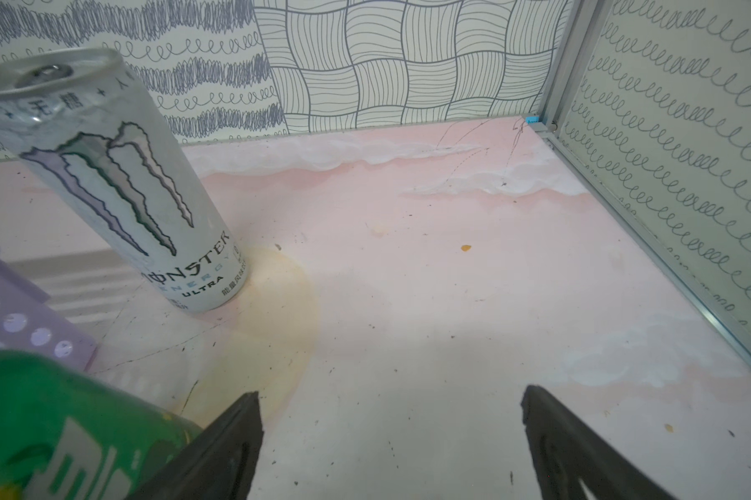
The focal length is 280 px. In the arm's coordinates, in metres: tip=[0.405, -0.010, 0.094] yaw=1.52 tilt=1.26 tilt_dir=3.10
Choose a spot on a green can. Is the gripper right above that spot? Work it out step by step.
Green can: at (83, 441)
Where the gripper would land: (393, 457)
Offset right in the picture ≈ -0.090 m
Offset up in the picture ≈ -0.013 m (measured in the arm's xy plane; from this camera angle, the point appears above the landing spot)
Picture right, in the arm's axes = (cos(yaw), sin(yaw)) = (cos(1.52), sin(1.52)) = (0.051, 0.999)
Picture up, in the arm's axes = (-sin(yaw), cos(yaw)) = (-0.999, 0.051)
Move = offset right × picture right + offset up × picture up = -0.090 × (0.051, 0.999) + (-0.013) × (-0.999, 0.051) = (0.008, -0.091) m
Target = tip + move = (0.405, -0.010) + (0.008, -0.091) = (0.413, -0.101) m
Length of the move = √(0.008² + (-0.091)²) = 0.091 m
Lined up (within 0.02 m)? 0.091 ≥ 0.02, so no
